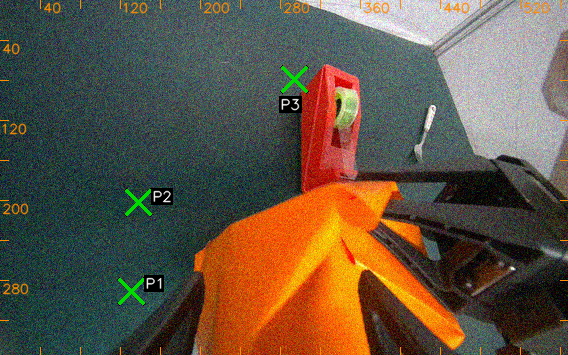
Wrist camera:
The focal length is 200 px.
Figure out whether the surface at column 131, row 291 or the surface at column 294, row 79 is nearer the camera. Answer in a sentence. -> It looks like the surface at column 131, row 291 is nearer.
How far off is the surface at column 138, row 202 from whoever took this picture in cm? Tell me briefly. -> About 19.3 cm from the camera.
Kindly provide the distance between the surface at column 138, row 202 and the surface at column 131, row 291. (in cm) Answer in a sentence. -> It's about 7.3 cm.
